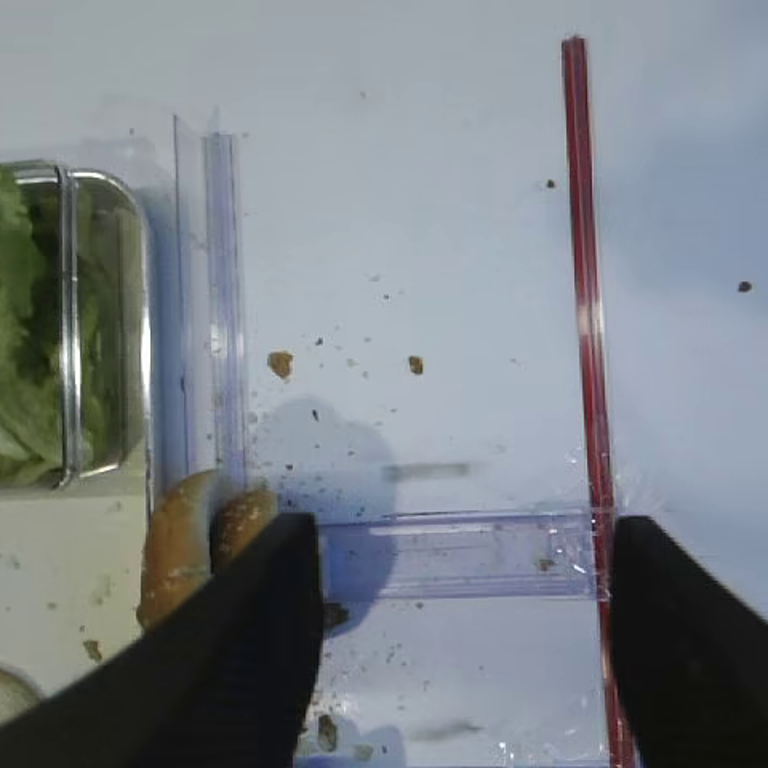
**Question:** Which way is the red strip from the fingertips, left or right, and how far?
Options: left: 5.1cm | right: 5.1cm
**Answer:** right: 5.1cm

